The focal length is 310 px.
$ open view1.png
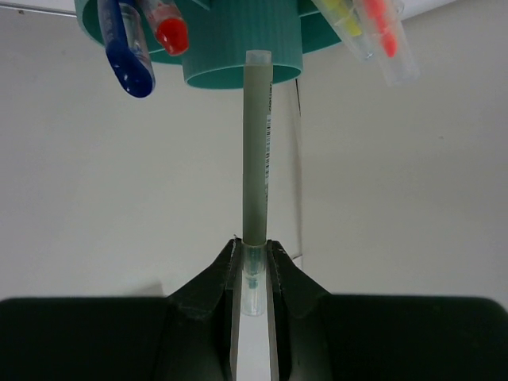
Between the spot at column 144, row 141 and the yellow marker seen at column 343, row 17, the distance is 421 mm.
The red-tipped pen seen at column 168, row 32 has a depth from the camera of 87 mm.
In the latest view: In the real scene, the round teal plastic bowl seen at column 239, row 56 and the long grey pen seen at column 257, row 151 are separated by 48 mm, point to point.
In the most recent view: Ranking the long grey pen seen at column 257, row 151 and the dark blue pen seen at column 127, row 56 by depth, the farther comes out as the long grey pen.
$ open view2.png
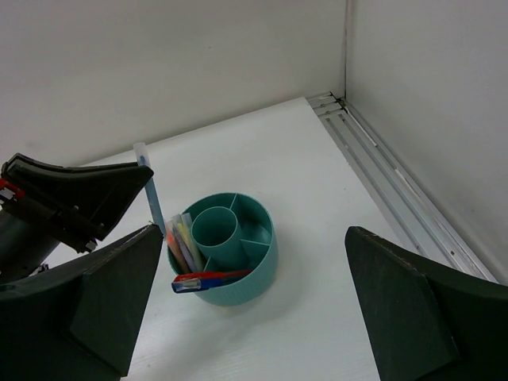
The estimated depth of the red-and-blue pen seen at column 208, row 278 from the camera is 377 mm.
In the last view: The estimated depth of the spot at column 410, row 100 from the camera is 526 mm.
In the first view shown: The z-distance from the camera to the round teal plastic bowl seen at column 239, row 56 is 134 mm.
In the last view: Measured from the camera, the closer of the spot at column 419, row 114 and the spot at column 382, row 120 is the spot at column 419, row 114.
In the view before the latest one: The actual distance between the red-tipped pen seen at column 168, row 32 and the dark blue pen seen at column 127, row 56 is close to 14 mm.
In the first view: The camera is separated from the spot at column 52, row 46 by 418 mm.
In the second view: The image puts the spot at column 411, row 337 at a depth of 87 mm.
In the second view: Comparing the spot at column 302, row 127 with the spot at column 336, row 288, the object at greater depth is the spot at column 302, row 127.
